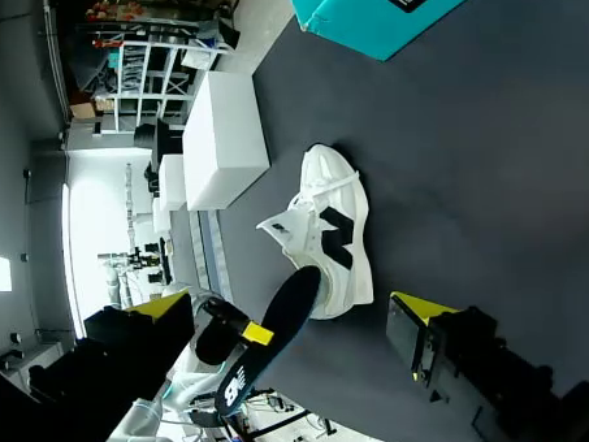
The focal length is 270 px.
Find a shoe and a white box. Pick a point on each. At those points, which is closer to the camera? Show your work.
Shoe: pixel (319, 232), depth ≈ 40.5 cm
White box: pixel (224, 147), depth ≈ 63.1 cm
Depths: 40.5 < 63.1
Closer: shoe
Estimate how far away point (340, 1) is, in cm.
24.6
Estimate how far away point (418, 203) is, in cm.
34.5
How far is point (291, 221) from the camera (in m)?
0.396
